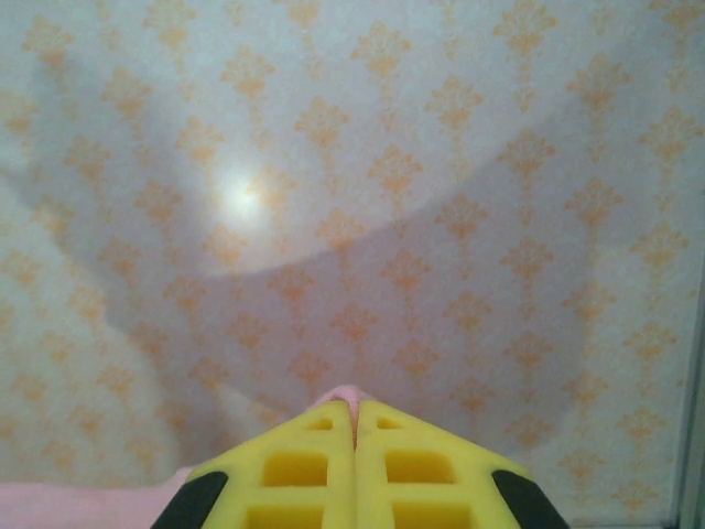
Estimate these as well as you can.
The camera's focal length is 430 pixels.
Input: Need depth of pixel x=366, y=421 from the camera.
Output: About 80 millimeters.
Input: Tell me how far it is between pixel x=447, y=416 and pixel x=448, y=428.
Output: About 21 millimeters.
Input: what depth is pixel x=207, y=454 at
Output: About 644 millimeters.
